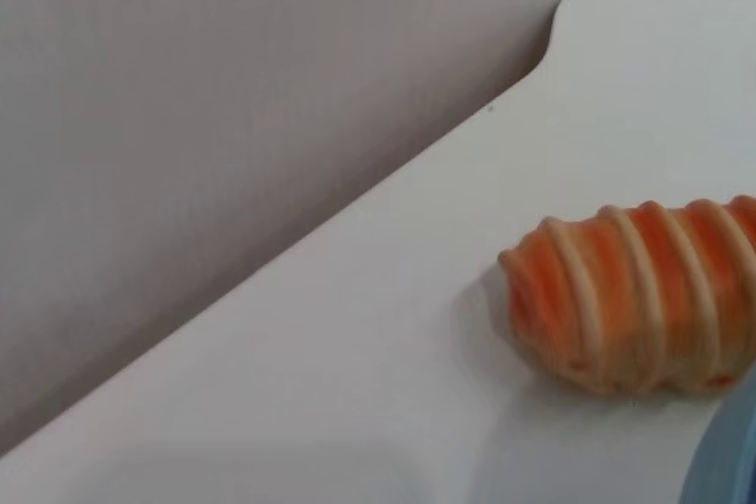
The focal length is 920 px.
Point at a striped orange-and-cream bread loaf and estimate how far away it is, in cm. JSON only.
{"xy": [693, 293], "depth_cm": 29.1}
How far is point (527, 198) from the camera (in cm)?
36.1
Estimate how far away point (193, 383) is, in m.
0.303
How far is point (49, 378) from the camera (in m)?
0.320
